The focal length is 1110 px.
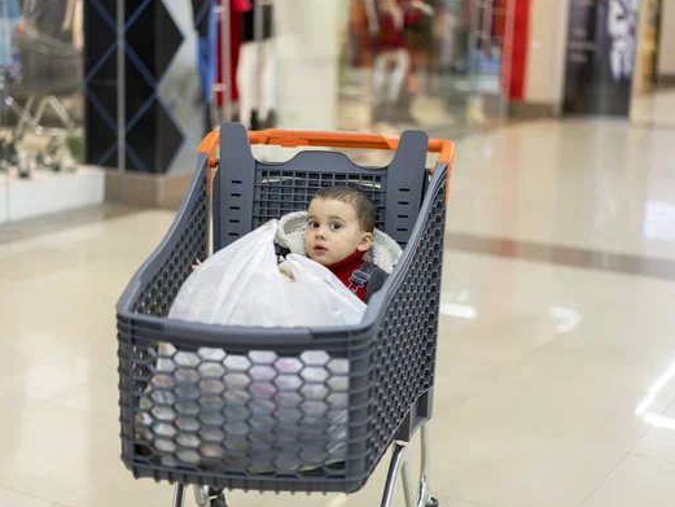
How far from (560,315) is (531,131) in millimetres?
6188

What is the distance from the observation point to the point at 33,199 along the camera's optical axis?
5719mm

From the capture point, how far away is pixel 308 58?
7865 mm

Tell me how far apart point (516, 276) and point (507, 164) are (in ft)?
11.2

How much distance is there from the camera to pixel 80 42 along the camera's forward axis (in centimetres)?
600

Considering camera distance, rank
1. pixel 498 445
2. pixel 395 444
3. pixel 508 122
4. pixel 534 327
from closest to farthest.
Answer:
pixel 395 444
pixel 498 445
pixel 534 327
pixel 508 122

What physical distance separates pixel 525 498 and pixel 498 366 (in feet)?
3.27

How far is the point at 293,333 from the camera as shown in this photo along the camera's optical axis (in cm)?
168

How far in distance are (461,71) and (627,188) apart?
3.22 metres

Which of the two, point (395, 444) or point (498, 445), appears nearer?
point (395, 444)

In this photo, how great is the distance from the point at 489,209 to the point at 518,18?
17.5 ft

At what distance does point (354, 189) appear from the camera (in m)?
2.20

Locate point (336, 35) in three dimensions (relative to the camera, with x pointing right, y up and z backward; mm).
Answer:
(-9, 1594, -8138)

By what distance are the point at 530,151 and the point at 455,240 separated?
356 cm

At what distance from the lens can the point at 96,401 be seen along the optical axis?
3257mm

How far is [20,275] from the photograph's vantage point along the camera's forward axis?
4594mm

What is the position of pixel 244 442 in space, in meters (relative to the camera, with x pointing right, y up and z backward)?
(-0.15, -0.30, -1.75)

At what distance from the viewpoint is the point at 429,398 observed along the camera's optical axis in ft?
7.41

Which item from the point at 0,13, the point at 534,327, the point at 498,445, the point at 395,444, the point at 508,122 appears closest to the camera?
the point at 395,444

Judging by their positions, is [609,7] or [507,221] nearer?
[507,221]

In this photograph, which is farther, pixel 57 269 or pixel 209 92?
pixel 209 92

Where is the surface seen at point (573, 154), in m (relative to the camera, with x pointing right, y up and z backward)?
(1.86, 0.77, -8.74)

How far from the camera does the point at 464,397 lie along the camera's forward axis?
133 inches
